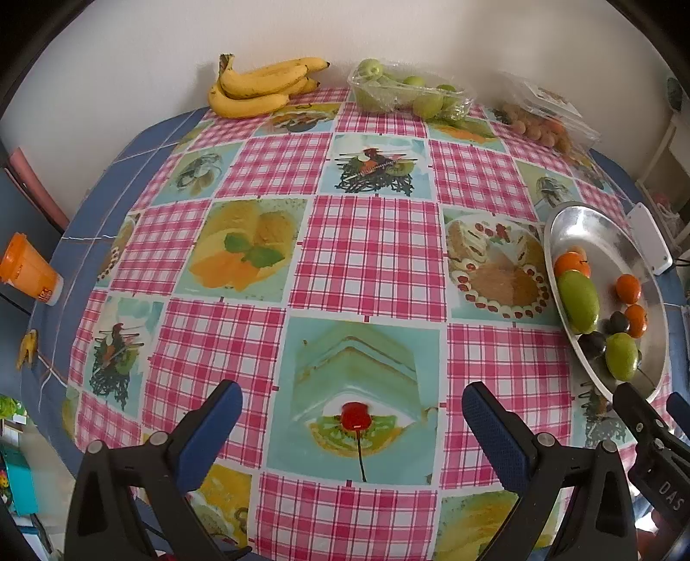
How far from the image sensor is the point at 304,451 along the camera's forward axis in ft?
0.49

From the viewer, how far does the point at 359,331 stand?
0.624 ft

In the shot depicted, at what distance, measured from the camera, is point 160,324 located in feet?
0.66

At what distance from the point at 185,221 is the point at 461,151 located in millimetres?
347

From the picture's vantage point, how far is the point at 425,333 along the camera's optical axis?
0.19m

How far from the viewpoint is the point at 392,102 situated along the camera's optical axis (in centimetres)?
31.2

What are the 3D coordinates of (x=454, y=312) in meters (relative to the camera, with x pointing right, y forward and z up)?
(0.085, 0.193, -0.024)

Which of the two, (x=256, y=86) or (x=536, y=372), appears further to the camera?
(x=256, y=86)

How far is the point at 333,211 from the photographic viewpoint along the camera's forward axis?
0.814ft

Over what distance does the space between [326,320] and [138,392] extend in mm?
188

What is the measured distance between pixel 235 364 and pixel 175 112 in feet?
2.15

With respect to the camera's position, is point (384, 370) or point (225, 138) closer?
point (384, 370)

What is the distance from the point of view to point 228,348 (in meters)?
0.19

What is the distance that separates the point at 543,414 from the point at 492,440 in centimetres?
13.7

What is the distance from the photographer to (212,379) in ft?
0.58

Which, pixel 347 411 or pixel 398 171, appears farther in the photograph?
pixel 398 171

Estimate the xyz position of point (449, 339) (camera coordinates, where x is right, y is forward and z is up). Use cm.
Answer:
(7.8, 18.3, -4.3)

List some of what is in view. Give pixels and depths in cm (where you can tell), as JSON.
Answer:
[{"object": "table", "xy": [371, 259], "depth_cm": 22.0}, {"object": "plate", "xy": [604, 233]}, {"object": "orange cup", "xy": [28, 270]}]
